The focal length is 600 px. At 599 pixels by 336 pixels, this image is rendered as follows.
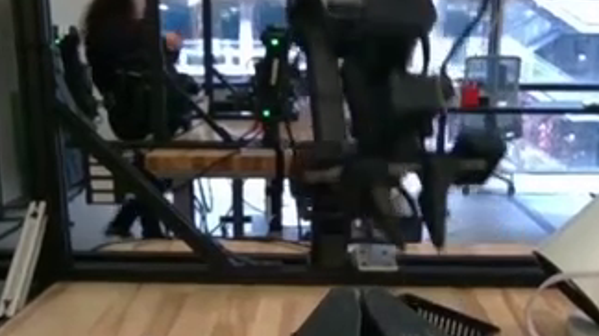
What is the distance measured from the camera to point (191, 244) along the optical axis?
2.542 ft

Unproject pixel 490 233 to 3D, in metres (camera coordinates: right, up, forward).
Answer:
(1.110, -0.381, 3.451)

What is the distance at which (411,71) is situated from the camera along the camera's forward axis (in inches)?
20.27

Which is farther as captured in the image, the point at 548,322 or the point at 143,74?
the point at 143,74

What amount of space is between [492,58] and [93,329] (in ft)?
13.601

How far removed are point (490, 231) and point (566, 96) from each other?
1.517 m

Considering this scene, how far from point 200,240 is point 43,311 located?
0.663 feet

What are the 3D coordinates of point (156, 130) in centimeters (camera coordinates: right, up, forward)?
(-47.4, 12.3, 202.8)

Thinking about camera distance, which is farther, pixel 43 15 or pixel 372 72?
pixel 43 15

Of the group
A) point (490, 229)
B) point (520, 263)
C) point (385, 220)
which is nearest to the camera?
point (385, 220)

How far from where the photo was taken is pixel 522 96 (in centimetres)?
442.9

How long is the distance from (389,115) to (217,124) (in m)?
1.638

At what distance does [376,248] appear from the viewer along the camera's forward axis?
2.588 ft

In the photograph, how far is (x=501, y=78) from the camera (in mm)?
4358

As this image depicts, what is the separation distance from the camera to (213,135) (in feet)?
6.671

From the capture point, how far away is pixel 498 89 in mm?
4365

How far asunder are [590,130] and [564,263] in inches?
167.89

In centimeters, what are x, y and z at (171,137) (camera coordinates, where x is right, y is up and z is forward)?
(-42.1, 9.8, 200.5)

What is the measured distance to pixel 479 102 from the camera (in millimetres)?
4372

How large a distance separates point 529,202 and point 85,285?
12.918ft

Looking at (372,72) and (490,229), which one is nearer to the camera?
(372,72)

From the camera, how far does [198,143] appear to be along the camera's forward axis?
193.7 cm

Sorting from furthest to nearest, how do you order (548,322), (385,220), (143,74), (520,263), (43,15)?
(143,74) > (520,263) > (43,15) > (548,322) > (385,220)
